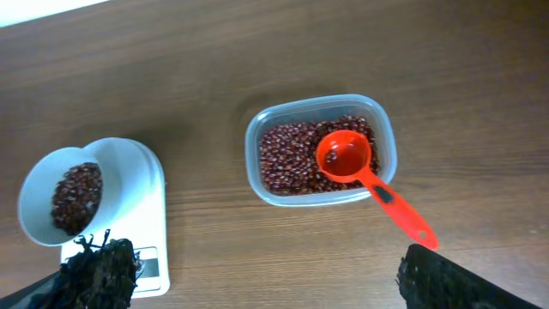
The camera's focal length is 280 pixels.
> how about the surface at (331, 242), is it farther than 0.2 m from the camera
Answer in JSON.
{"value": true}
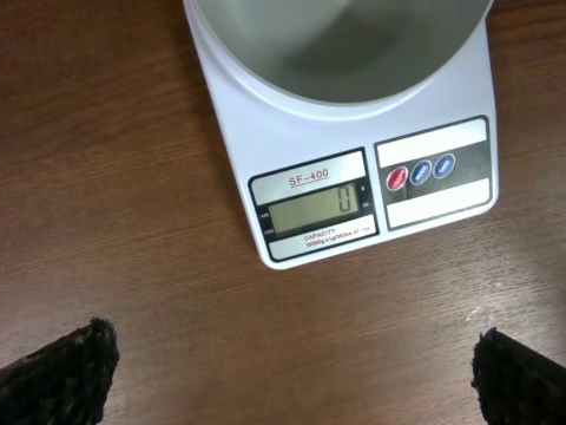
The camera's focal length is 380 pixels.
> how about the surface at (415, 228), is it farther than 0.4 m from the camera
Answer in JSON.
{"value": false}
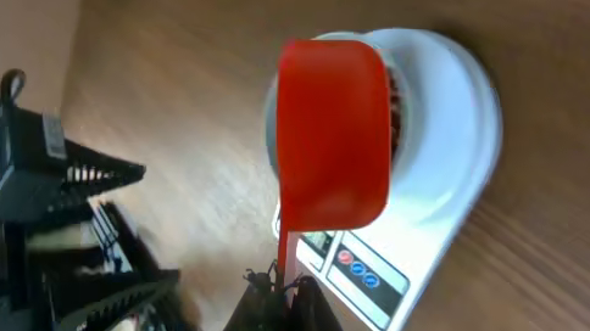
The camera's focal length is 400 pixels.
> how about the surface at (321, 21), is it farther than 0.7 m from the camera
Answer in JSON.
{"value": false}
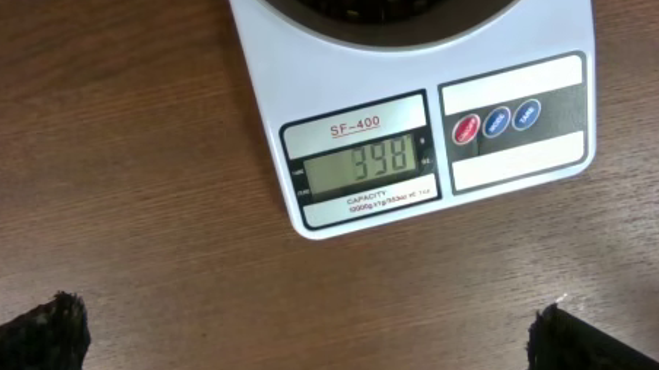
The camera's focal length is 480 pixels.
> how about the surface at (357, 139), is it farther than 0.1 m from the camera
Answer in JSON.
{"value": true}
